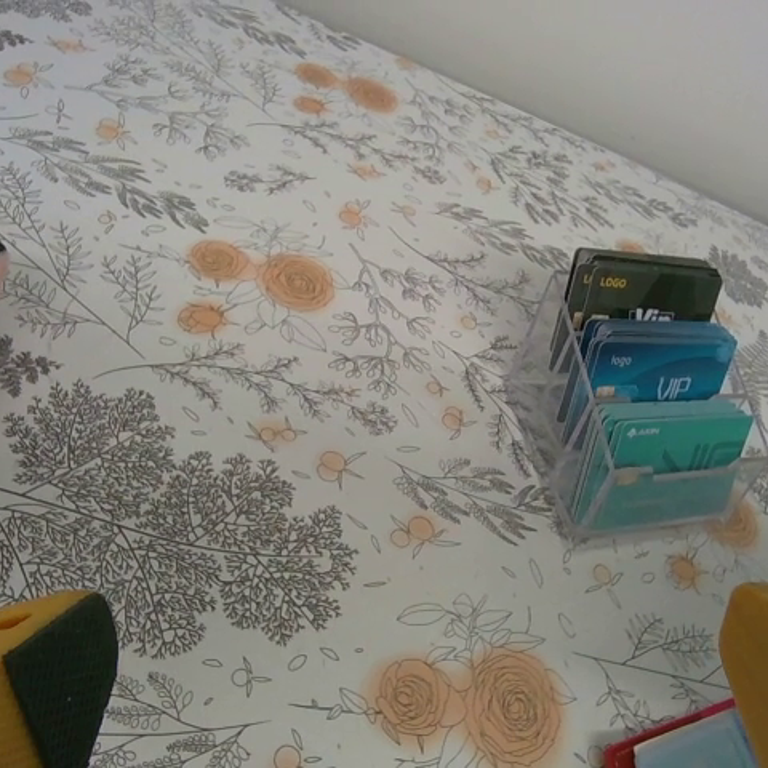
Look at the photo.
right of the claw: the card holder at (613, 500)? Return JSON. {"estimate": true}
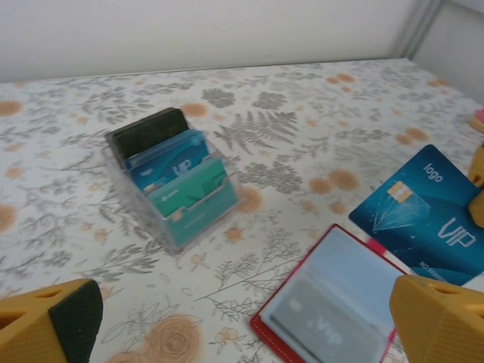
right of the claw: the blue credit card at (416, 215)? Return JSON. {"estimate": true}
